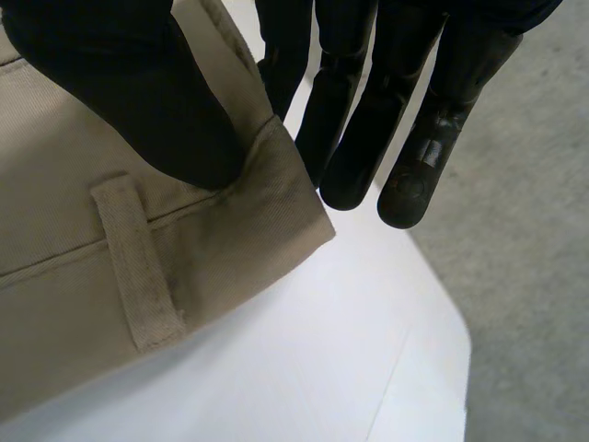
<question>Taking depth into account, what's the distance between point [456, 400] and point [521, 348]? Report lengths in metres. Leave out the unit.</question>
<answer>0.204</answer>
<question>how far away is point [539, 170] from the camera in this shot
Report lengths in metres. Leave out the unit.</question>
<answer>0.483</answer>
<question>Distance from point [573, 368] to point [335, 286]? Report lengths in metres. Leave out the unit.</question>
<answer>0.443</answer>
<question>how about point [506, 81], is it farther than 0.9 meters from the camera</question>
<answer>No.</answer>
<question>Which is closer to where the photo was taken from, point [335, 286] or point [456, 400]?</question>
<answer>point [335, 286]</answer>
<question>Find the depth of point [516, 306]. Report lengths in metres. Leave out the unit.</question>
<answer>0.546</answer>
